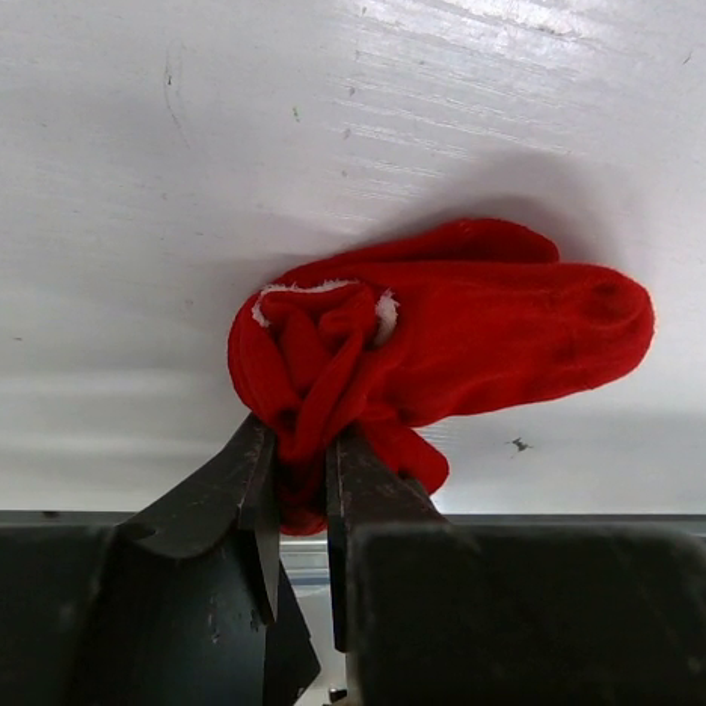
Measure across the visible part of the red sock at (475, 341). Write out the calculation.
Physical size ≈ 9.4 cm
Edges: (257, 417), (641, 285)
Size in the image = √((641 − 257)² + (417 − 285)²) = 406 px
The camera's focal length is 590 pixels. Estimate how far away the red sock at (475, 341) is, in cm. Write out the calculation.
Depth = focal length × physical size ÷ size in the image = 590 × 9.4 ÷ 406 = 13.7 cm
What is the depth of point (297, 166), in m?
0.115
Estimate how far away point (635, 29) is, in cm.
9.9
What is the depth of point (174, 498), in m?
0.088
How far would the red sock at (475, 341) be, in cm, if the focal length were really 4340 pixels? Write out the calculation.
Depth = focal length × physical size ÷ size in the image = 4340 × 9.4 ÷ 406 = 100.5 cm
